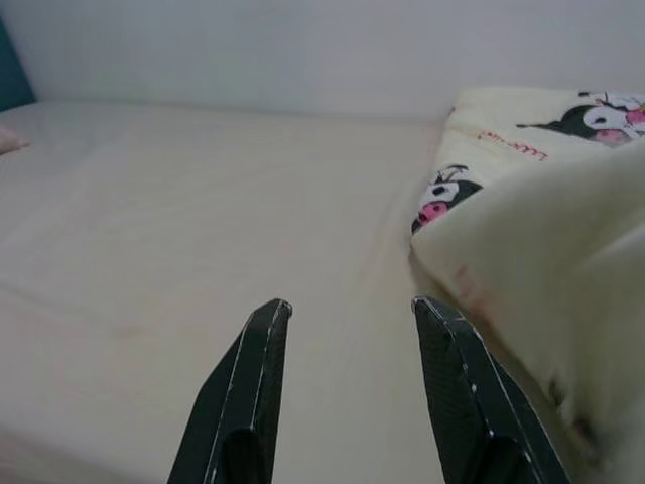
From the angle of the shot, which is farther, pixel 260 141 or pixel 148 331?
pixel 260 141

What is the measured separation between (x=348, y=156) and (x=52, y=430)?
0.64m

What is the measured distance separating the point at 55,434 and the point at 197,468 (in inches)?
16.31

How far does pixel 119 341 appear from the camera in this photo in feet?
1.48

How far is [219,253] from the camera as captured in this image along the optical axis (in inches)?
22.56

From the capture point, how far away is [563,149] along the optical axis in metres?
0.68

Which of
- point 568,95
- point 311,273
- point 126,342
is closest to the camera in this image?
point 126,342

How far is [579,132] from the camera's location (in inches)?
28.72

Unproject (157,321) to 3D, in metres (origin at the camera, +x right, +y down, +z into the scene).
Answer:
(-0.193, 0.090, 0.472)

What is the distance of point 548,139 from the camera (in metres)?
0.71

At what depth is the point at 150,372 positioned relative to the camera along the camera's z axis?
412mm

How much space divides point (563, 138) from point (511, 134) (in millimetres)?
85

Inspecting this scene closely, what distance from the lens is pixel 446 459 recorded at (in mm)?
83

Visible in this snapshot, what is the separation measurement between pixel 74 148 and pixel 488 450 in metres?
1.15

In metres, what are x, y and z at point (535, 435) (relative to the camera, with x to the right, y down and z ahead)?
(0.034, 0.031, 0.066)

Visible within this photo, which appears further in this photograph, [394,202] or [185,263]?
[394,202]

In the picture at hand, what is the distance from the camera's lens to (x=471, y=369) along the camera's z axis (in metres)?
0.08

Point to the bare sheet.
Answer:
(201, 201)
